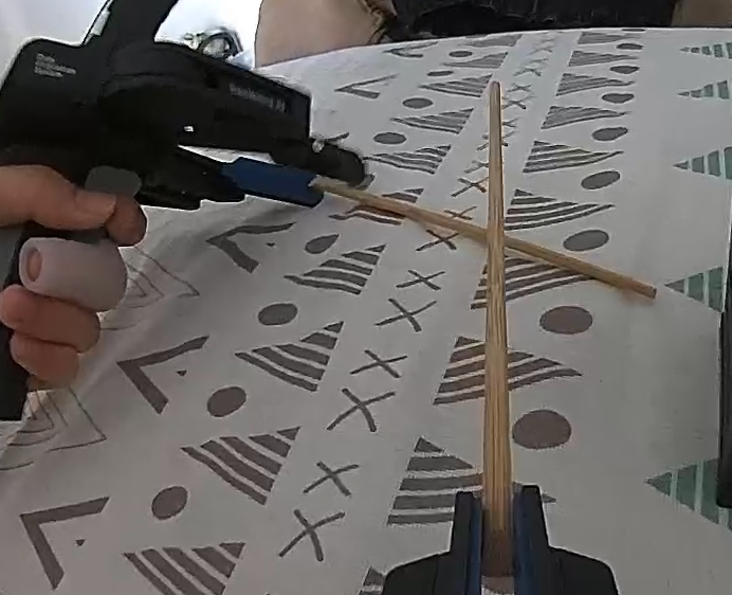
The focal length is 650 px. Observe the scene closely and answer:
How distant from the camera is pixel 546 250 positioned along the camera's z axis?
250 millimetres

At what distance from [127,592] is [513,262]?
0.628 feet

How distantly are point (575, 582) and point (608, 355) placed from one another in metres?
0.130

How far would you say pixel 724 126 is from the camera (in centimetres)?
28.9

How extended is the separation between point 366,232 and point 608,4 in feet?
1.102

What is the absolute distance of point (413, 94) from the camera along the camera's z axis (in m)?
0.409

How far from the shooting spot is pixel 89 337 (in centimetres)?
23.7

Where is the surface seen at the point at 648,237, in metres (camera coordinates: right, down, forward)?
(0.112, -0.025, 0.243)

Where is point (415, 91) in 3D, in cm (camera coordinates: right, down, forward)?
(2.9, -13.5, 41.1)

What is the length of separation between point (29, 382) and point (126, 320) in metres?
0.101

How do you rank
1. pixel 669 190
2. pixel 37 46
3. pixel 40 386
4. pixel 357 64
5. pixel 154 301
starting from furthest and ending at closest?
pixel 357 64 > pixel 154 301 > pixel 669 190 > pixel 40 386 > pixel 37 46

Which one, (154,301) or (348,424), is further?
(154,301)

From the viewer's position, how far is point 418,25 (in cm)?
55.0

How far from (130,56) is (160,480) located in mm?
153

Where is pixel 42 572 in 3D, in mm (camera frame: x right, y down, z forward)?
(-127, 99, 210)

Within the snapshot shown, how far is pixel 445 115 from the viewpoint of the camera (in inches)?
14.87

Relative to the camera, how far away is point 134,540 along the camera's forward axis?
8.25 inches

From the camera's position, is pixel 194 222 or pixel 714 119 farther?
pixel 194 222

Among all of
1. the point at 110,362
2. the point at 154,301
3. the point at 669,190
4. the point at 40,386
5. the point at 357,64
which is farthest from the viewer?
the point at 357,64

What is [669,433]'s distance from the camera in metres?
0.177

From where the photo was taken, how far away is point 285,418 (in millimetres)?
230

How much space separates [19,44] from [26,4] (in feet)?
0.660

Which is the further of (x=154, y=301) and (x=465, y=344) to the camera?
(x=154, y=301)
